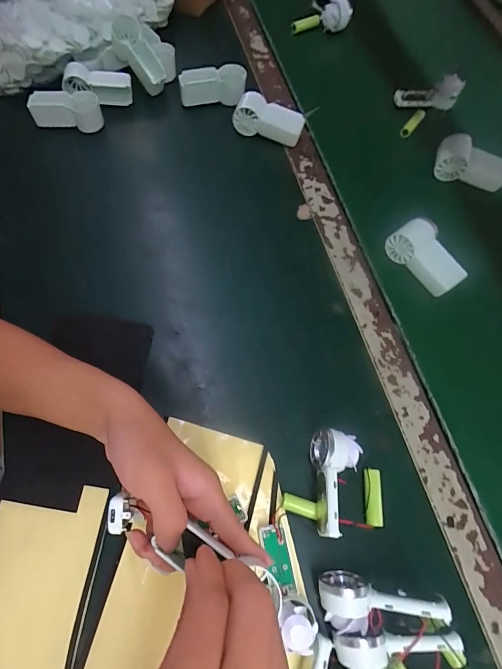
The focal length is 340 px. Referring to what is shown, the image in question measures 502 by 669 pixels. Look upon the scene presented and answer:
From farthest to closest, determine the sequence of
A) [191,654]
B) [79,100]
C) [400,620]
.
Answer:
[79,100], [400,620], [191,654]

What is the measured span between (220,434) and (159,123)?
479mm

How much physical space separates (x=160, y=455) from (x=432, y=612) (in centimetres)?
23.8

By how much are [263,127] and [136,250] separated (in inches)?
14.86

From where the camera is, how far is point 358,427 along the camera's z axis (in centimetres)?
35.7

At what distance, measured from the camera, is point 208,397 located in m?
0.357

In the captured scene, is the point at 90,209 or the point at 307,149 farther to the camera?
the point at 90,209

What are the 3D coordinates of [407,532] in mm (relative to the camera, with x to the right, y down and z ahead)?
(143, 186, 318)

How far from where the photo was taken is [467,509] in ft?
1.123

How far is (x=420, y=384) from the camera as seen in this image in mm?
399

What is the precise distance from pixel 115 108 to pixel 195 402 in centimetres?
45.2

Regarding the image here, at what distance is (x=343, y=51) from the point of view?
68.8cm

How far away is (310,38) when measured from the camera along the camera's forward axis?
680 mm

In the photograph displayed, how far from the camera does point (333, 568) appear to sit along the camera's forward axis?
29.8cm

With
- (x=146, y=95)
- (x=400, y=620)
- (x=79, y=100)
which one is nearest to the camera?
(x=400, y=620)

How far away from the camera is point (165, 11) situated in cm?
59.9

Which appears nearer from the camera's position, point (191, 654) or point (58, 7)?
point (191, 654)

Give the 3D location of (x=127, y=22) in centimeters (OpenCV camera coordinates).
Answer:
(-17.9, -43.6, 50.6)

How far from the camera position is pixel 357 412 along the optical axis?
36.5 centimetres

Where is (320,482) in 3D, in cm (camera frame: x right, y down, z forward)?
(6.2, 14.0, 31.4)

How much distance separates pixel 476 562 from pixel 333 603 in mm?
153

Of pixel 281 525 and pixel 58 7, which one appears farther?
pixel 58 7

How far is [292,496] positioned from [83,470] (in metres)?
0.204
